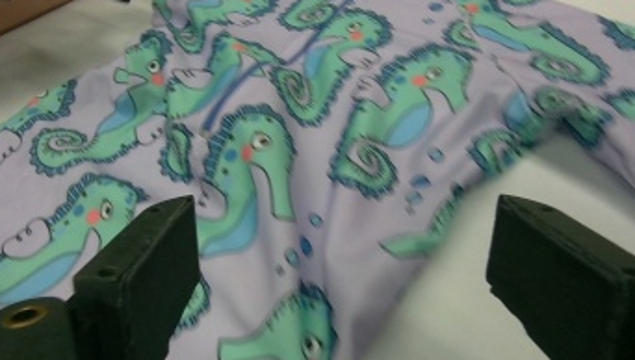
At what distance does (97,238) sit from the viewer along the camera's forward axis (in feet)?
0.60

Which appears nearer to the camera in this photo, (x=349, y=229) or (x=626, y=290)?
(x=626, y=290)

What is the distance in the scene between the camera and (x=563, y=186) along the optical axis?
6.95 inches

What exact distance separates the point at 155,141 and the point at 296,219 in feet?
0.35

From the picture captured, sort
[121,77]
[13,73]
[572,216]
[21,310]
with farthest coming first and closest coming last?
[13,73]
[121,77]
[572,216]
[21,310]

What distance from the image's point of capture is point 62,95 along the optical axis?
25.1cm

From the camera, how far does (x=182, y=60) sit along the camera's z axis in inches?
9.13

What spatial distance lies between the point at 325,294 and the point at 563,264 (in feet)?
0.28

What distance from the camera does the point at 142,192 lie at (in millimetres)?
198

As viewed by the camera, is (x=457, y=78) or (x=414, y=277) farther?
(x=457, y=78)

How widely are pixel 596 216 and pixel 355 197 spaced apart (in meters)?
0.10

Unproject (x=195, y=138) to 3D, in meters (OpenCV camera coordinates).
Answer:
(-0.059, -0.020, 0.193)

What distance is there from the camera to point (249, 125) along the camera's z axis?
0.607ft

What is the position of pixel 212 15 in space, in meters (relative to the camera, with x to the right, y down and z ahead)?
(-0.074, -0.116, 0.286)

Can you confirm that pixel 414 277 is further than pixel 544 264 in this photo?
Yes

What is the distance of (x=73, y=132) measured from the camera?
0.24 metres

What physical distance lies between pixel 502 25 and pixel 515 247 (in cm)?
21.2

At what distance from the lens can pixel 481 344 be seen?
0.14 m

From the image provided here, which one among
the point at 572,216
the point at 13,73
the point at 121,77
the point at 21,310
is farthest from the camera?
the point at 13,73

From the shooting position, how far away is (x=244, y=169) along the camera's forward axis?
0.18 meters

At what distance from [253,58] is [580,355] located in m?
0.20

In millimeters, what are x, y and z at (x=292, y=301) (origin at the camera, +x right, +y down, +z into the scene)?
(-9, 45, 147)

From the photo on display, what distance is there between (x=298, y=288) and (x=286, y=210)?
3.3 centimetres
